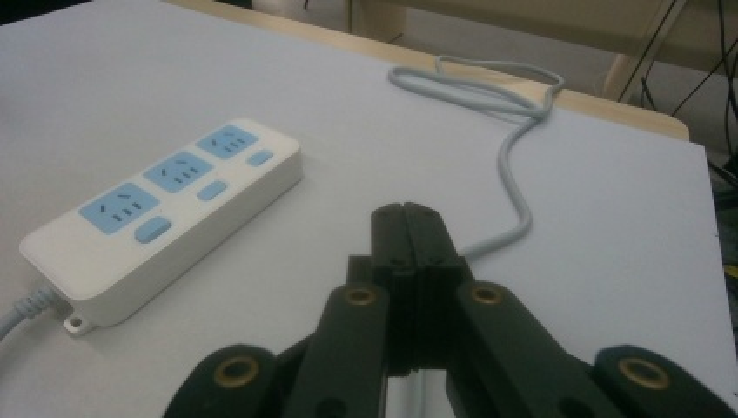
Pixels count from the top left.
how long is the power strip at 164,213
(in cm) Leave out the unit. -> 16.0
